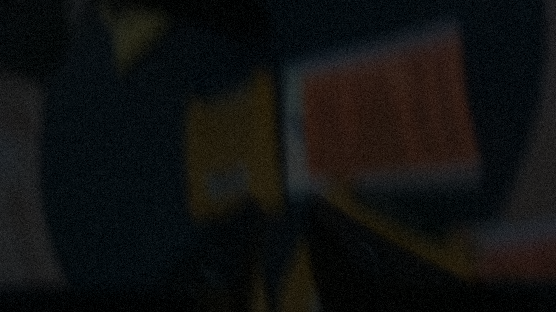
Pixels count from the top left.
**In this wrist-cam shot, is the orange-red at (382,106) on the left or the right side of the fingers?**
For the orange-red at (382,106), it's right.

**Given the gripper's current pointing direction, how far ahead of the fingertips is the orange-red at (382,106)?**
About 5.5 cm.

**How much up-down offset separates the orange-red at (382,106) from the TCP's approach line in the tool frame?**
Target offset 2.3 cm up.

